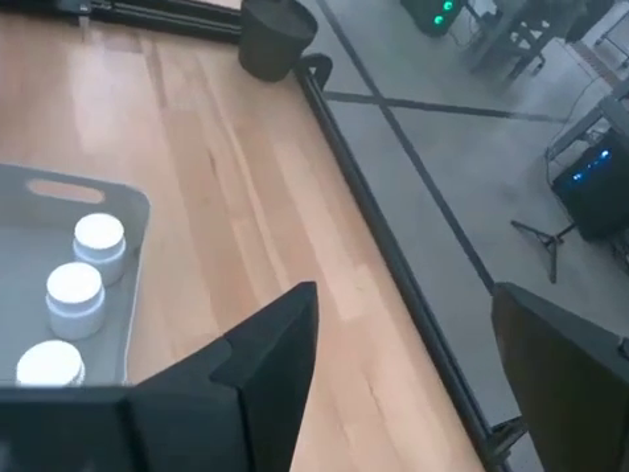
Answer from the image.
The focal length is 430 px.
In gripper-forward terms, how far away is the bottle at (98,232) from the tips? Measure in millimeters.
Estimated 238 mm.
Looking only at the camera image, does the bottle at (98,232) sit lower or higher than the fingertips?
The bottle at (98,232) is higher in the camera image.
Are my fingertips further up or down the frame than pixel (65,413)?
The fingertips are further up in the frame.
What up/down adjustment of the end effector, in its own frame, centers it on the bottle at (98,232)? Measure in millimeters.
Go 66 mm down.
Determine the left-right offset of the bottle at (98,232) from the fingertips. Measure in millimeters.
Something like 226 mm to the left.
